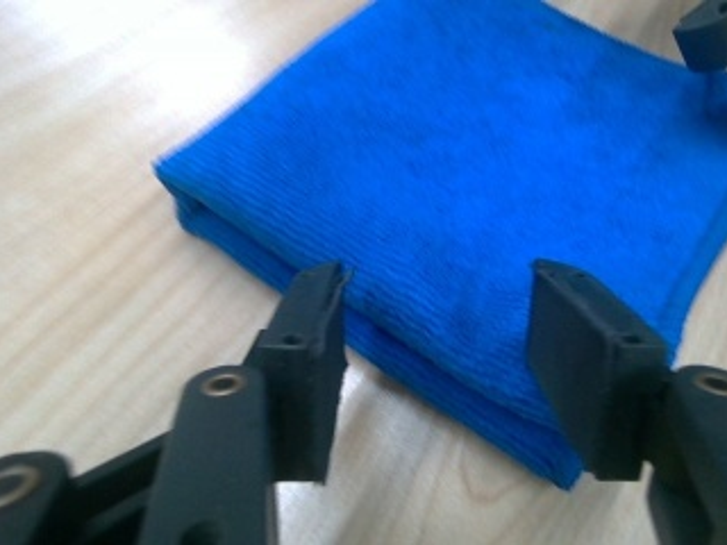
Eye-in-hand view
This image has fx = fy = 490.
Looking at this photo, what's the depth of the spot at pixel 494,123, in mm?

about 163 mm

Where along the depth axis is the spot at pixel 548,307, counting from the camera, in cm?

about 8.9 cm

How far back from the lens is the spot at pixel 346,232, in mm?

about 137 mm

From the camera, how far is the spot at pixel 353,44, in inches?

about 6.8 in

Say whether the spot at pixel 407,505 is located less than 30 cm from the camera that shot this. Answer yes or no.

yes

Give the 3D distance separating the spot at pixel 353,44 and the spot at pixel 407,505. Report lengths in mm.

about 147 mm

